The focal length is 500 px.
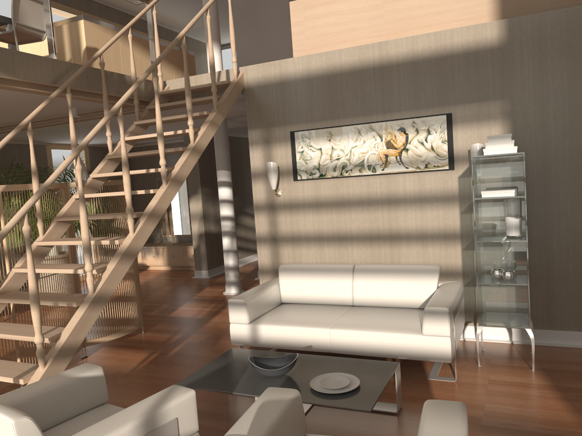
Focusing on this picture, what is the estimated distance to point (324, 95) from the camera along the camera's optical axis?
4.80 m

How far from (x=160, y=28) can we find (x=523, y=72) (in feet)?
29.4

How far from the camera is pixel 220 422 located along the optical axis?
3.25 metres

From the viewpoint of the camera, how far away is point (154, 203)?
3.85 m

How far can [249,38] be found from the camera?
9.07 metres

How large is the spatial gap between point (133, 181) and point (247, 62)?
3318mm

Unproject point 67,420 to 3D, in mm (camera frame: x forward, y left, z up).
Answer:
(2549, 1128, -1028)

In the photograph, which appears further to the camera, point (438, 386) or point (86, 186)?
point (86, 186)

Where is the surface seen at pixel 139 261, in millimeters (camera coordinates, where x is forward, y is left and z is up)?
(9529, 2864, -822)

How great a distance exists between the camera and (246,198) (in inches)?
376

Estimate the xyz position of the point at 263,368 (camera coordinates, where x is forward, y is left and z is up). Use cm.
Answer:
(323, 18, -97)

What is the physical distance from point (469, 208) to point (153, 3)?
12.6 feet

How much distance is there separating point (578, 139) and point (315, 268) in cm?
239

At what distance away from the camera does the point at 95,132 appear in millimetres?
3330

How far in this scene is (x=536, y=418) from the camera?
301cm

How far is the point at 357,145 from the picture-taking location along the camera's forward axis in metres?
4.71

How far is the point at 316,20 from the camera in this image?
4.96 meters

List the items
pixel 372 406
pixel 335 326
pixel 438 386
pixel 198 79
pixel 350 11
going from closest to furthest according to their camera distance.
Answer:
1. pixel 372 406
2. pixel 438 386
3. pixel 335 326
4. pixel 350 11
5. pixel 198 79

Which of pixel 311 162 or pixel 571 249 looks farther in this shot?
pixel 311 162

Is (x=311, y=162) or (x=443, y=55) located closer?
(x=443, y=55)

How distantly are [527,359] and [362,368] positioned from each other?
156 cm

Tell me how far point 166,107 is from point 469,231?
3.16m

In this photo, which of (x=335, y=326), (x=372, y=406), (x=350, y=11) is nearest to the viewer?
(x=372, y=406)
